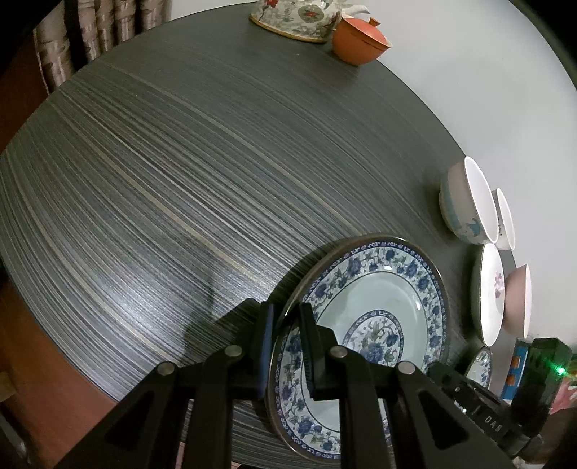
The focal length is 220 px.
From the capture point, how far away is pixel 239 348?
0.252 ft

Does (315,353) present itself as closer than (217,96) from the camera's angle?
Yes

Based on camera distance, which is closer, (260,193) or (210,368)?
(210,368)

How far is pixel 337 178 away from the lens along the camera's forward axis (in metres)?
0.183

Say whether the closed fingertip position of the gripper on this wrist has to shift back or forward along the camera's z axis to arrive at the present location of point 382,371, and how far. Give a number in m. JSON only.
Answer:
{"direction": "back", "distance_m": 0.063}

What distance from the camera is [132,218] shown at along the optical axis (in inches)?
4.75

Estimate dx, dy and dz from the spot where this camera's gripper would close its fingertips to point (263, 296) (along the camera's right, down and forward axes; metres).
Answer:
(-0.013, -0.005, 0.014)

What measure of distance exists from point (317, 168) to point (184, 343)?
0.536 ft

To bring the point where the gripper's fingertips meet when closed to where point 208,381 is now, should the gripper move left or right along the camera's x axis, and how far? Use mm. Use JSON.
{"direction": "left", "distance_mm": 23}

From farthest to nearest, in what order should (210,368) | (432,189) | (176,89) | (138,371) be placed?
(432,189)
(176,89)
(138,371)
(210,368)

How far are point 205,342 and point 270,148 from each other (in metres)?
0.147

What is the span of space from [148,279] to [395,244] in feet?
0.566

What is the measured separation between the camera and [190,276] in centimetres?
13.0

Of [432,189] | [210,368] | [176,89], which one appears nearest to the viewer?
[210,368]

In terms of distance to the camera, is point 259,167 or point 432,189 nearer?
point 259,167

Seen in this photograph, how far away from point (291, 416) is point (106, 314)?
146mm

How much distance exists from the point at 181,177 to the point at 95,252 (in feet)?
0.258

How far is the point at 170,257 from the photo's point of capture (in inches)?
4.99

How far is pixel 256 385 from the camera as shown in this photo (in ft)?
0.208

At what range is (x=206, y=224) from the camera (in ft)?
0.455

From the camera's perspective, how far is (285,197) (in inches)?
6.37

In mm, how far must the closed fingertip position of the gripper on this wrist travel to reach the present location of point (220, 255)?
51

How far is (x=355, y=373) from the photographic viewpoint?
0.207ft

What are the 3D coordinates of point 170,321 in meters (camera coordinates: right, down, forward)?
(-0.069, 0.044, 0.121)

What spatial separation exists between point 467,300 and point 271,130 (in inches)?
13.20

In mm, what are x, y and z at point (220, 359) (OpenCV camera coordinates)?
(-22, 38, 70)

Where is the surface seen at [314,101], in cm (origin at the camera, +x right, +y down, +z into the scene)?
(3.1, -15.1, 19.4)
